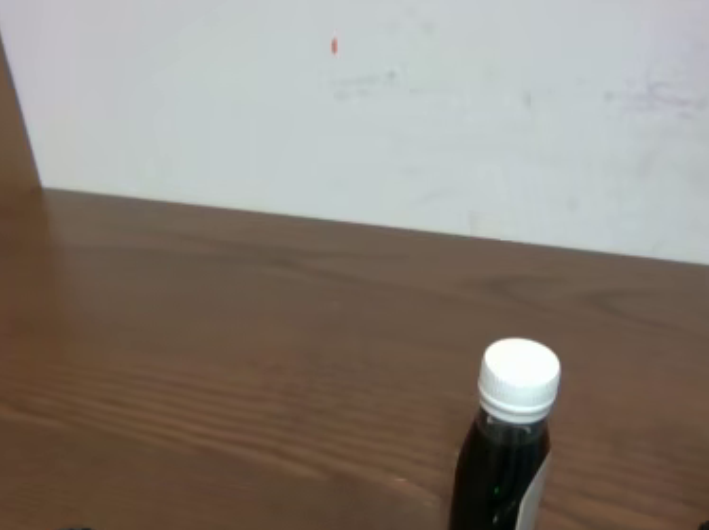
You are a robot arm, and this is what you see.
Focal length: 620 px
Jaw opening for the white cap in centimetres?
about 2.8 centimeters
